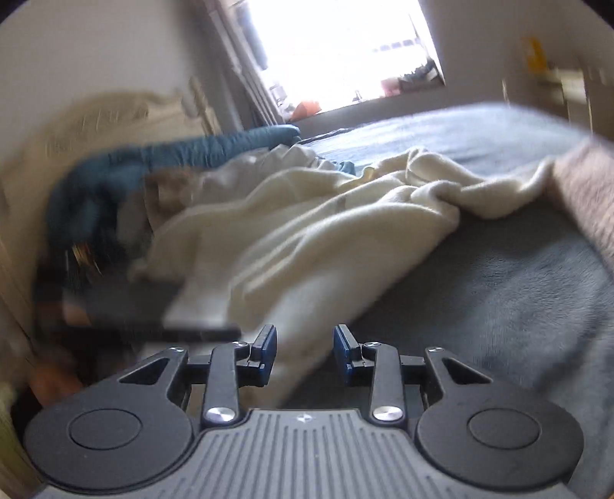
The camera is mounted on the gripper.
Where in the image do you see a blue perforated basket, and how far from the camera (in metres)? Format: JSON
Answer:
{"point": null, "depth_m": null}
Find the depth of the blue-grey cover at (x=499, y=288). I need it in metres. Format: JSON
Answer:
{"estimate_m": 0.215}
